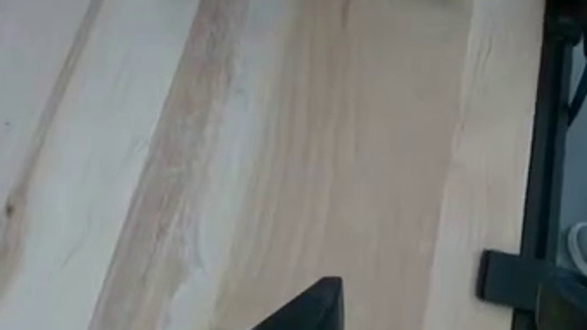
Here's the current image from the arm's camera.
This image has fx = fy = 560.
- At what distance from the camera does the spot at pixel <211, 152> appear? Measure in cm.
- Looks like 27 centimetres.
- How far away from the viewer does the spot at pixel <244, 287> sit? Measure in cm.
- The camera is 25 centimetres from the spot at pixel <244, 287>.
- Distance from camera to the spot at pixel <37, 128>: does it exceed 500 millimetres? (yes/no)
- No.
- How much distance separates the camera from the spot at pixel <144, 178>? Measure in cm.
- Around 27 centimetres.
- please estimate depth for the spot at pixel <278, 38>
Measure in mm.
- Roughly 295 millimetres.
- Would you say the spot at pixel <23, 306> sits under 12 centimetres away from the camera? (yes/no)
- No.
